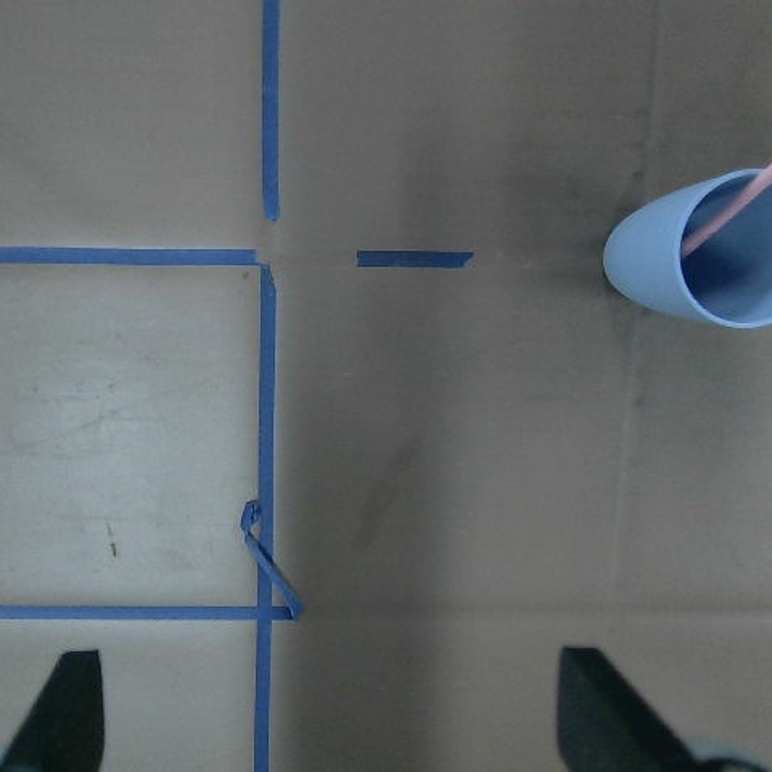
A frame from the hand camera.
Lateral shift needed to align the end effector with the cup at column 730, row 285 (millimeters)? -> Probably 249 mm right.
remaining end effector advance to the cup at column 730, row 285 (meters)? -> The cup at column 730, row 285: 0.277 m.
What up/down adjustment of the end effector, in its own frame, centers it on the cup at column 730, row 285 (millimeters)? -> Go 88 mm up.
